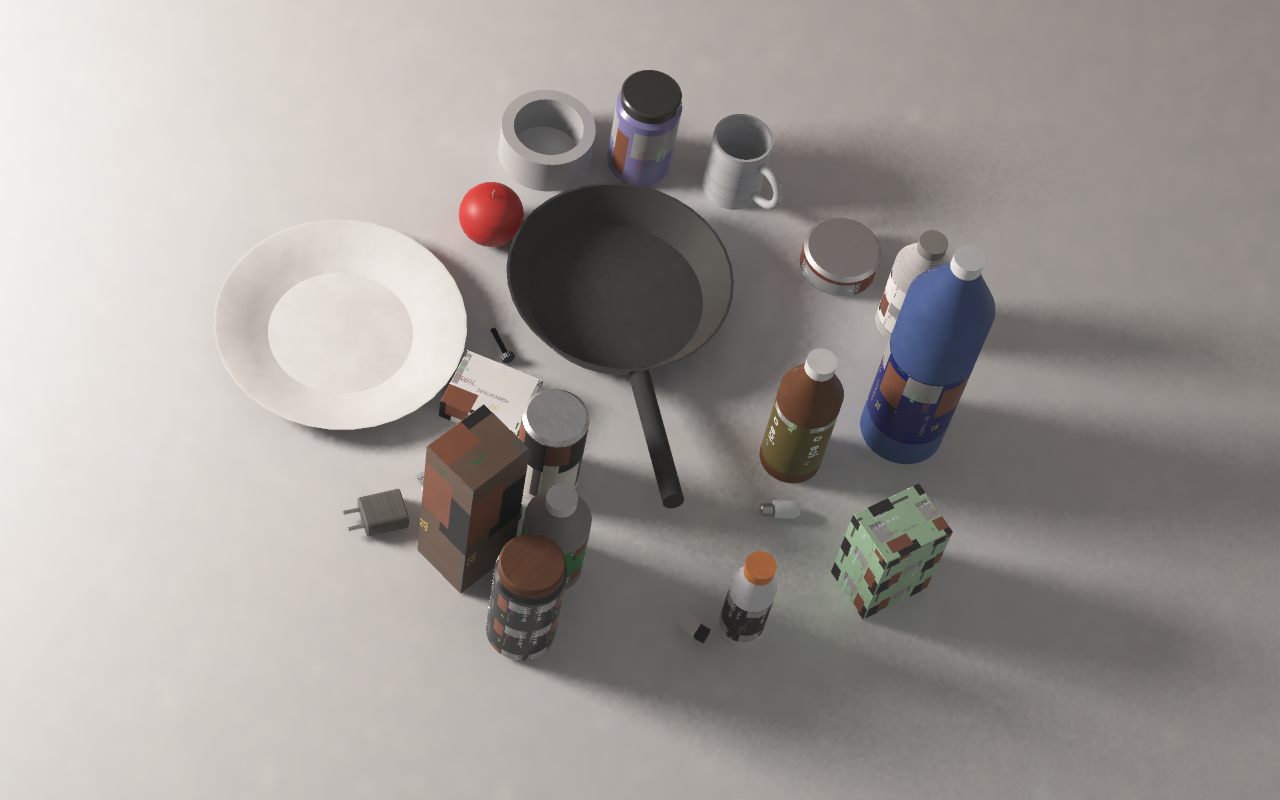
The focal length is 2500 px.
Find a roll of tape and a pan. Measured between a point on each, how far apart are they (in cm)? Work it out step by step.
Roll of tape: at (553, 116), depth ≈ 275.0 cm
Pan: at (622, 291), depth ≈ 265.7 cm
Offset in the image plane ≈ 21.1 cm
Depth offset = 275.0 − 265.7 = 9.3 cm
Distance = √(offset in the image plane² + depth offset²) = √(21.1² + 9.3²) = 23.1 cm
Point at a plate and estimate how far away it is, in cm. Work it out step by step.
Location: (340, 324)
Opposite edges: (214, 325), (466, 325)
Size in pixels = 466 − 214 = 252 px
Real size ≈ 25.8 cm
Distance from the camera = focal length × real size / size in pixels = 2500 × 25.8 / 252 = 256.0 cm
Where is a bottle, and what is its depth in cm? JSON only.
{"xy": [748, 601], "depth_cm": 237.3}
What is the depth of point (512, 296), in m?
2.587
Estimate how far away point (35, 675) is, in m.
2.352
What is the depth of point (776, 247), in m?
2.716
